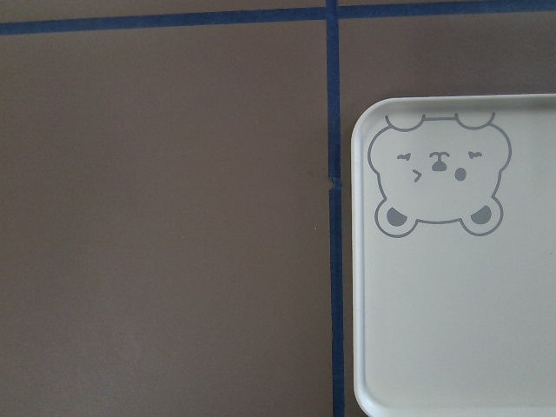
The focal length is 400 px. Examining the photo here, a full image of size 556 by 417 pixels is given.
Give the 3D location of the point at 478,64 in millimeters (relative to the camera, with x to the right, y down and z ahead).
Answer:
(158, -116, 319)

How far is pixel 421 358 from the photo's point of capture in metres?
0.335

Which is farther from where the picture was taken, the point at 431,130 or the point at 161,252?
the point at 161,252

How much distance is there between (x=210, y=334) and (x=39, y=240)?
0.168 metres

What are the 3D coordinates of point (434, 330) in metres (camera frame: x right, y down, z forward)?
(0.129, 0.099, 0.333)

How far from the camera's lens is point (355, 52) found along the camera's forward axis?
0.323 m

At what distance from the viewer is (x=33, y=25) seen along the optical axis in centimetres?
33.3

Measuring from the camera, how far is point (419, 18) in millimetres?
319

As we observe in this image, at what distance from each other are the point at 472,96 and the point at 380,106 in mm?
71

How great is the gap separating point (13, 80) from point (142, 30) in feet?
0.385

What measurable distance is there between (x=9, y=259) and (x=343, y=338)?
296mm

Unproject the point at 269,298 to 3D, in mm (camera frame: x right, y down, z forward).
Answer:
(-7, 74, 342)

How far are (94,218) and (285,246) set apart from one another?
6.46 inches

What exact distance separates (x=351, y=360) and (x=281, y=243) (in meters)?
0.115

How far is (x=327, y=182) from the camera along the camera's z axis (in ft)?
1.090

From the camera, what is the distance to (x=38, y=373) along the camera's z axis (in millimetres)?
356

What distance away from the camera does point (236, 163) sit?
33.5 cm

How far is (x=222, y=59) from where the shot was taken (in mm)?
328

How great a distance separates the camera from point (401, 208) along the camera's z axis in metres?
0.328

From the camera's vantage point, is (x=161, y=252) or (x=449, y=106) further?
(x=161, y=252)
